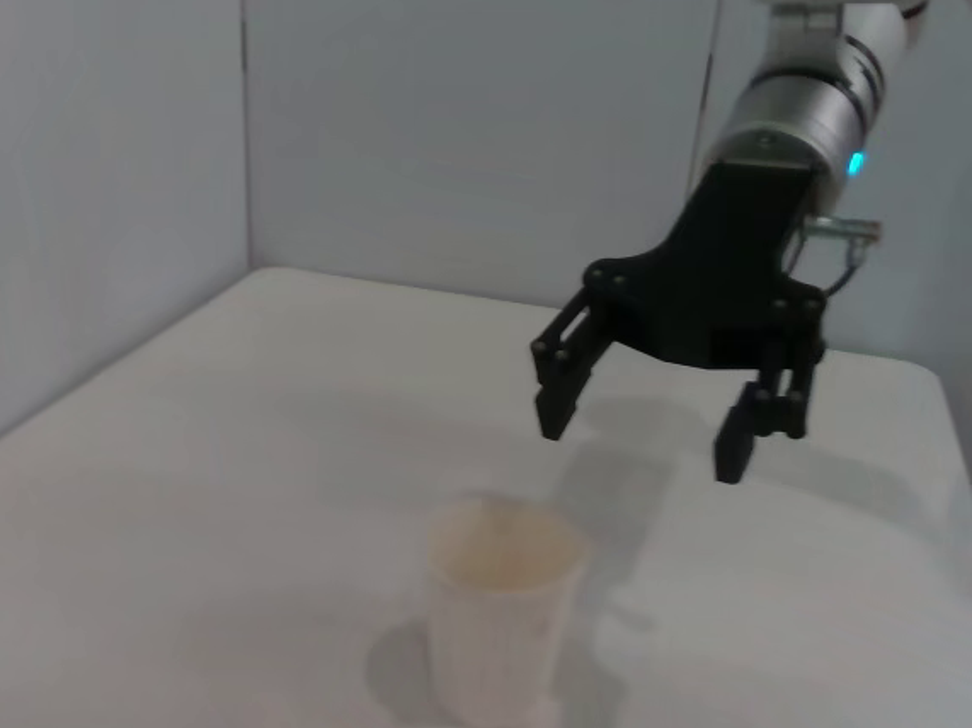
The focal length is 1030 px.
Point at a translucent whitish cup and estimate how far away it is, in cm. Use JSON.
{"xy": [508, 560], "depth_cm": 47.8}
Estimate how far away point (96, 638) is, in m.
0.497
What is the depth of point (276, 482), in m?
0.634
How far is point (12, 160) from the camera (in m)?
0.637
